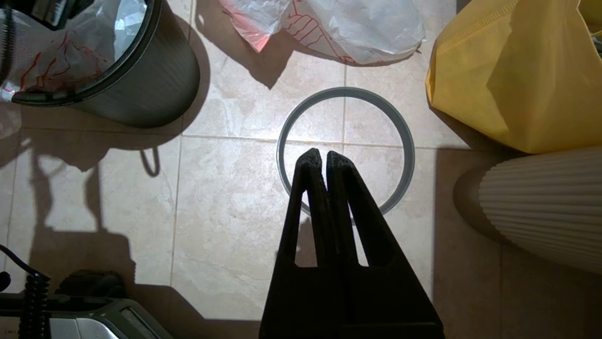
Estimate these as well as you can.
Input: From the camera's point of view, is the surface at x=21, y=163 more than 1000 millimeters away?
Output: No.
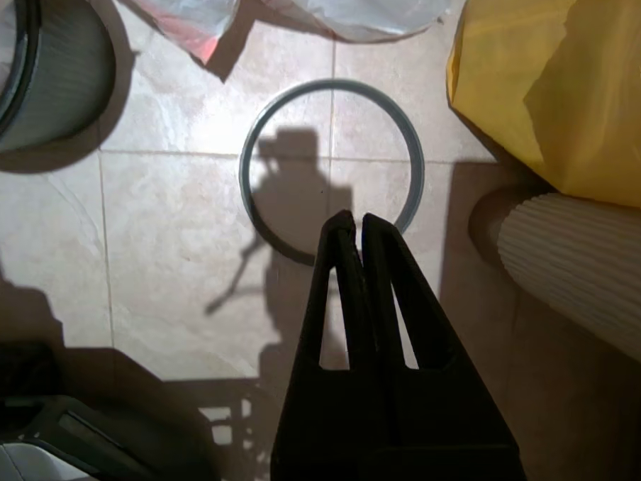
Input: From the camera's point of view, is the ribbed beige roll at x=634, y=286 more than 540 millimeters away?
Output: No.
